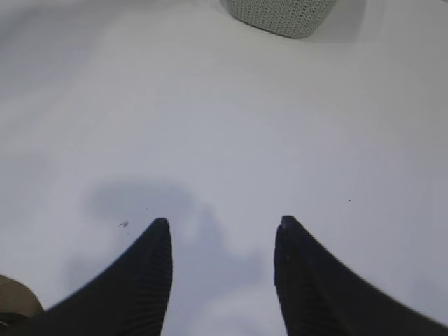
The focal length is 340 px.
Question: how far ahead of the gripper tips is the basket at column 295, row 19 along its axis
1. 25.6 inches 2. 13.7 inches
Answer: 2.

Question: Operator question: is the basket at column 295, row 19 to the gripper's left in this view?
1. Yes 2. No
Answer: 2.

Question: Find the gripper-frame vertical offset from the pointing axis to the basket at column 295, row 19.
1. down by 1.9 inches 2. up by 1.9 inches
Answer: 2.

